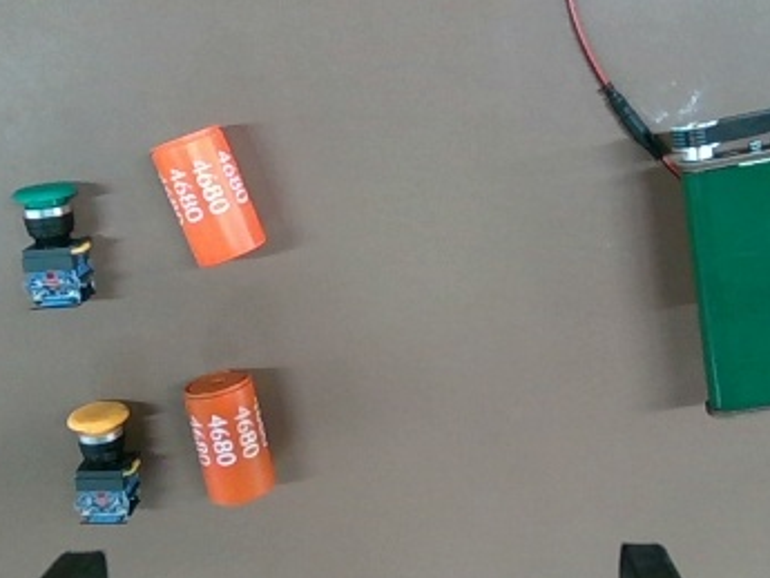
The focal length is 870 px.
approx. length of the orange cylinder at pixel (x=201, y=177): 0.079 metres
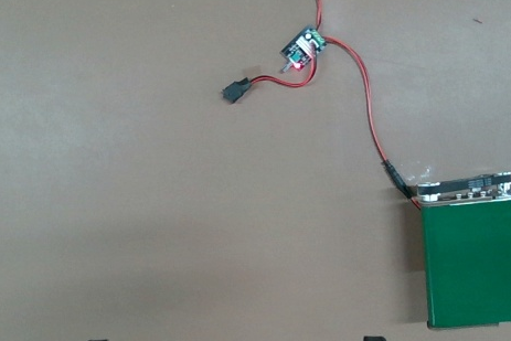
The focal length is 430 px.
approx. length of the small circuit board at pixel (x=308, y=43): 0.061 metres
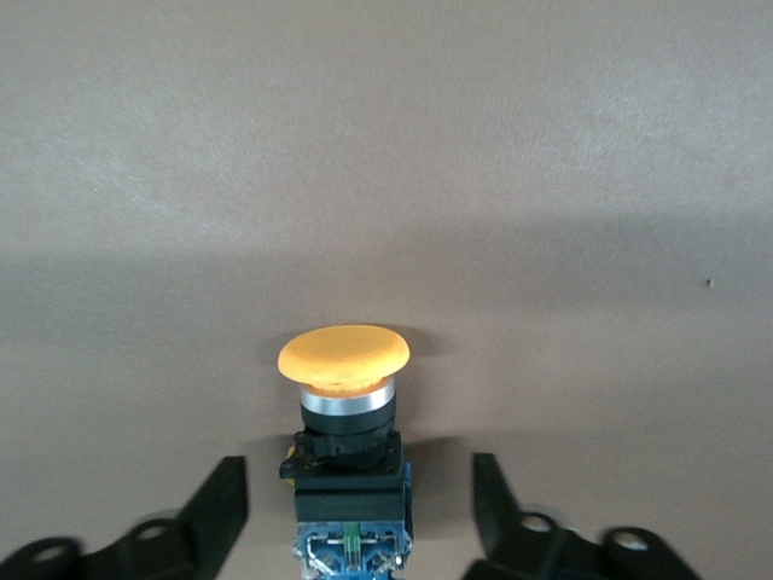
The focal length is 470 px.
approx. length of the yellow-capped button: 0.038 metres
